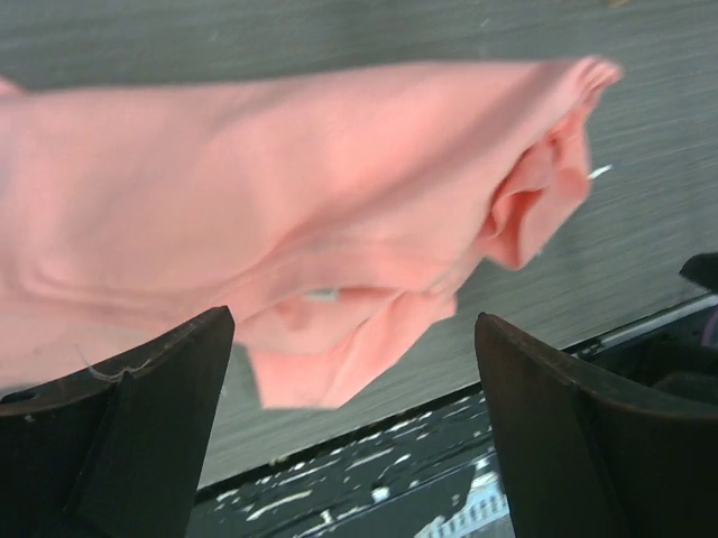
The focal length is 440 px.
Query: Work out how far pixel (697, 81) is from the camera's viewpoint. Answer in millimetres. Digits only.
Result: 423
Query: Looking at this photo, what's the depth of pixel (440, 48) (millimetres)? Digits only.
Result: 339
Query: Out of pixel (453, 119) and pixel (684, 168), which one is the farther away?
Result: pixel (684, 168)
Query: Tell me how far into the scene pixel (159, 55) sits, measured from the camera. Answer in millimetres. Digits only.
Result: 281
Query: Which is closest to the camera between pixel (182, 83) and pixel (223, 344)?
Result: pixel (223, 344)
